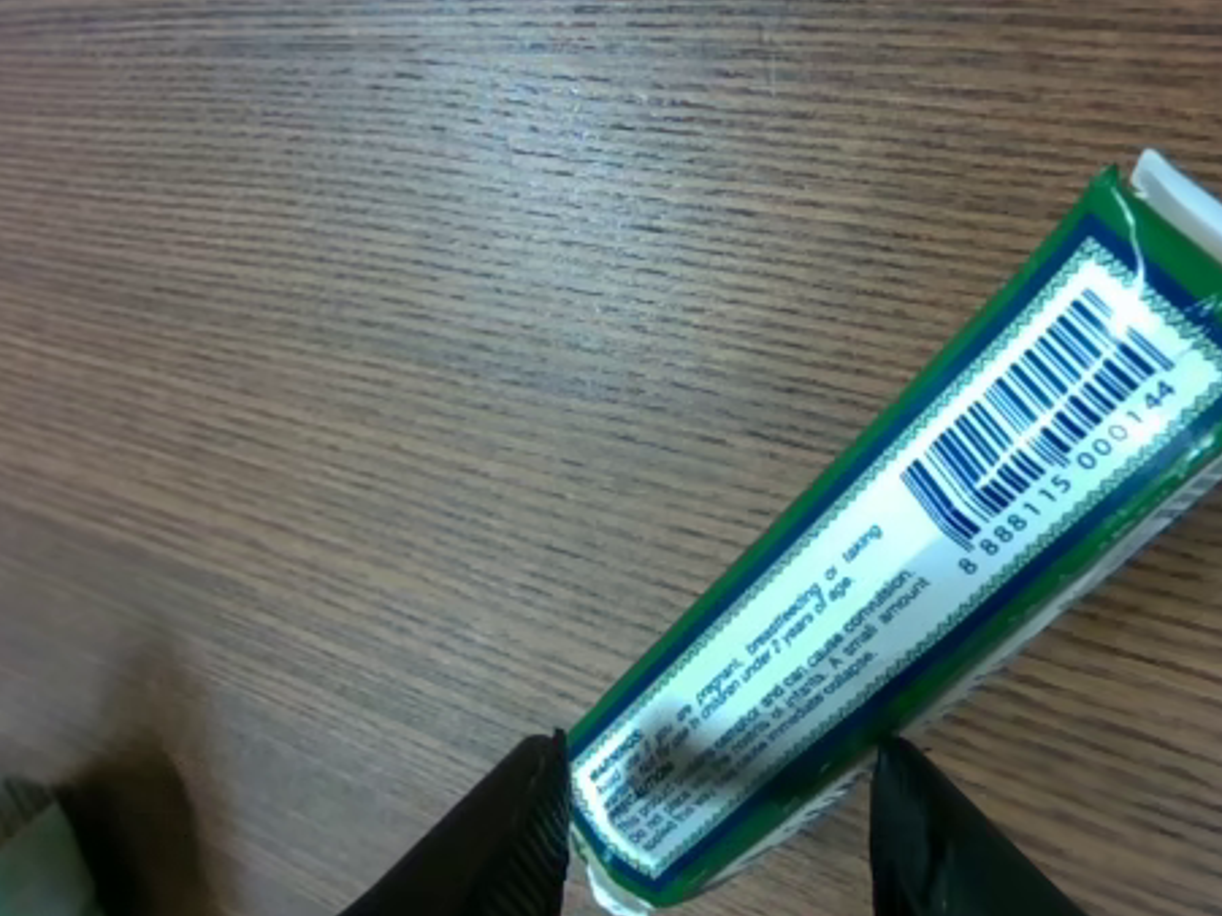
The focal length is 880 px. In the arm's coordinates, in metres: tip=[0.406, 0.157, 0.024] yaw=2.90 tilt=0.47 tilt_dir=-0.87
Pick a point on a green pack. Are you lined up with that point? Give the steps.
Green pack: pixel (1120, 378)
Going straight down, the gripper lands at: (723, 769)
Error right in the image ≈ 0.037 m
Error up in the image ≈ 0.044 m
Image right, in the arm's axes = (cos(yaw), sin(yaw)) = (cos(2.90), sin(2.90)) = (-0.971, 0.239)
Image up, in the arm's axes = (-sin(yaw), cos(yaw)) = (-0.239, -0.971)
Move = error right × image right + error up × image up = 0.037 × (-0.971, 0.239) + 0.044 × (-0.239, -0.971) = (-0.046, -0.034) m
Target = tip + move = (0.406, 0.157) + (-0.046, -0.034) = (0.360, 0.123) m
Length of the move = √((-0.046)² + (-0.034)²) = 0.057 m
Lined up (within 0.02 m)? 0.057 ≥ 0.02, so no
